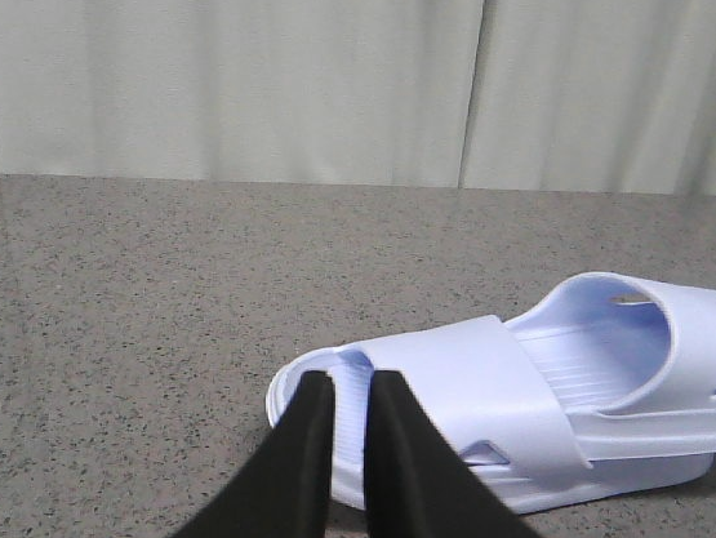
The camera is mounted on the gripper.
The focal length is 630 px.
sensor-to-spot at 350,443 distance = 10.8 in
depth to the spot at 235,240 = 19.8 in
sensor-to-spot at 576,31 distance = 24.0 in
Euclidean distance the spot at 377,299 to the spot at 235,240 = 5.2 in
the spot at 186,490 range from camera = 11.5 in
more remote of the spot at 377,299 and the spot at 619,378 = the spot at 377,299
